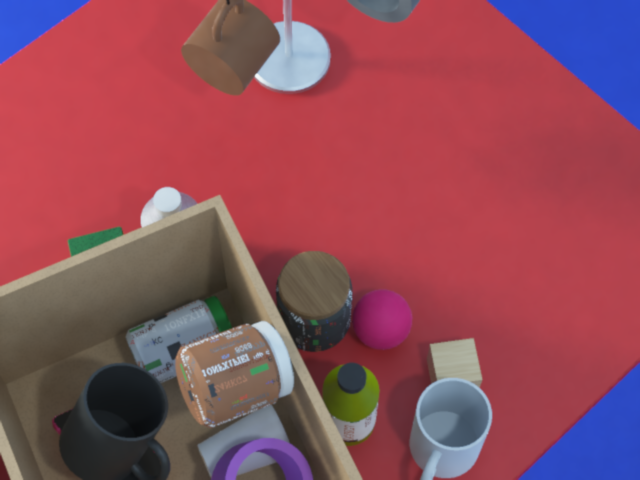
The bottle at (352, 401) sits 1.35 metres from the camera.
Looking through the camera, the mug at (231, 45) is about 1.43 metres away.
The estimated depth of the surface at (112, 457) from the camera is 1.31 metres.
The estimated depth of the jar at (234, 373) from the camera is 1.25 metres.
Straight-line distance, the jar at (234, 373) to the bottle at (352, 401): 0.16 metres.
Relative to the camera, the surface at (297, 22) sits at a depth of 1.69 metres.
